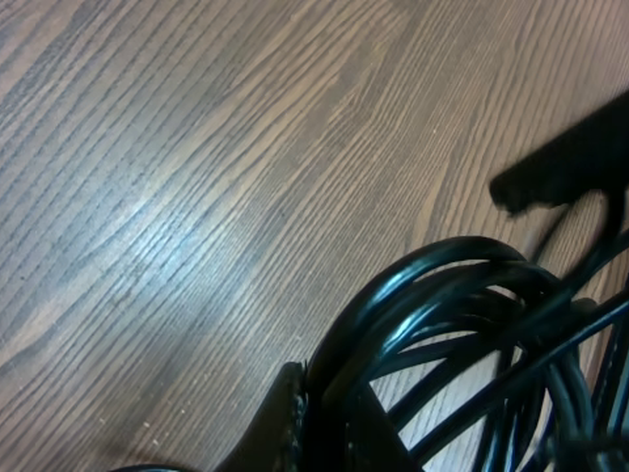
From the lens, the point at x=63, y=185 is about 25.0 centimetres away.
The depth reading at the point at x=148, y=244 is 25.7 centimetres.
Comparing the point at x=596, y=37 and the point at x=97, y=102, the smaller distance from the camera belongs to the point at x=97, y=102.
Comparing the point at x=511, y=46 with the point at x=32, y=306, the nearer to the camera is the point at x=32, y=306.
